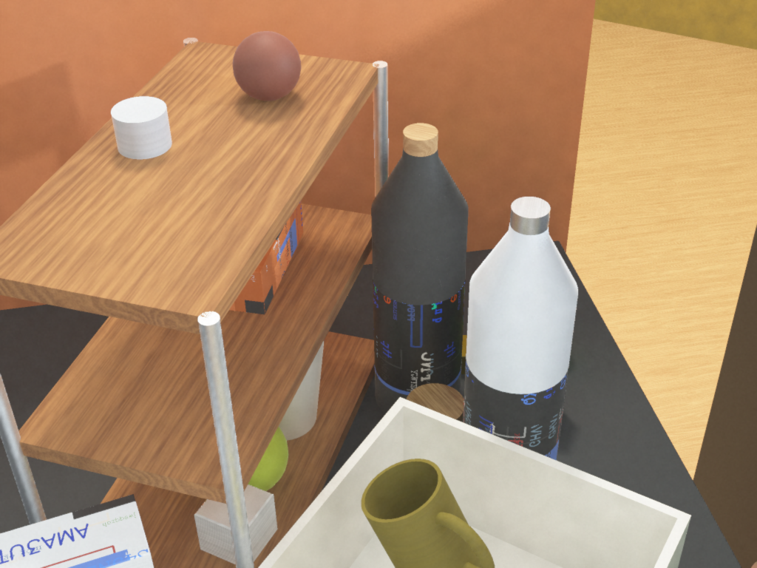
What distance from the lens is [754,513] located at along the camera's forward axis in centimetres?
149.2

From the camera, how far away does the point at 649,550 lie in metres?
0.851

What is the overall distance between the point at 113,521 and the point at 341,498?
0.193m

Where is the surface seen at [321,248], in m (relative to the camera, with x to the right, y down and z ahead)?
(-0.054, -0.033, 1.000)

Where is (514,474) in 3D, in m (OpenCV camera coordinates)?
(0.115, 0.160, 0.887)

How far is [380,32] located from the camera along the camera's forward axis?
109.8 centimetres

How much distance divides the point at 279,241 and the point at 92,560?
0.332 m

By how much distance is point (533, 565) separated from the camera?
923 mm

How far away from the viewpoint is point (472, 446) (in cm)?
89.6

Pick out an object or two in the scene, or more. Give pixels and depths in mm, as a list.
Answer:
- cylinder [141,127]: 801 mm
- ball [266,66]: 850 mm

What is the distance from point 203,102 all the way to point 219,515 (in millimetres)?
349

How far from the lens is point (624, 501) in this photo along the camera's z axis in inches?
32.89

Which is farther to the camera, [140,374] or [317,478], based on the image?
[317,478]

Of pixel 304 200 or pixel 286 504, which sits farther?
pixel 304 200

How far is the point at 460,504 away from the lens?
948 millimetres

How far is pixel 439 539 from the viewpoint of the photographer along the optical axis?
0.772 metres

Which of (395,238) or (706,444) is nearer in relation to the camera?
(395,238)

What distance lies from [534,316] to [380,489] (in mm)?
180
